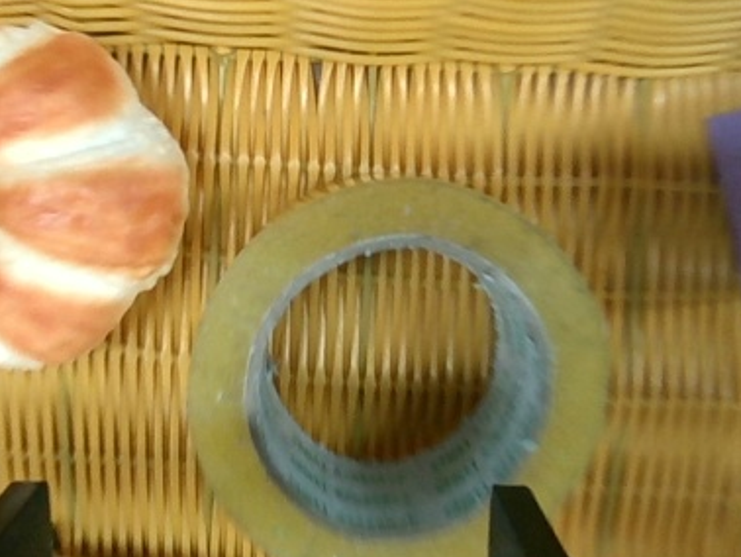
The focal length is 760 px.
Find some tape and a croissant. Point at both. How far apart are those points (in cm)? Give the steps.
Tape: at (379, 528), depth ≈ 20.8 cm
Croissant: at (83, 177), depth ≈ 19.5 cm
Difference across the image ≈ 12.2 cm
Depth difference = 20.8 − 19.5 = 1.3 cm
Total distance = √(difference across the image² + depth difference²) = √(12.2² + 1.3²) = 12.3 cm
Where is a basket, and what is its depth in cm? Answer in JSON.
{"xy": [518, 34], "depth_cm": 21.8}
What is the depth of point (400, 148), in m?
0.241
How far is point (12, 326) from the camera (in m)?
0.205
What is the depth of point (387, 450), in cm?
25.1
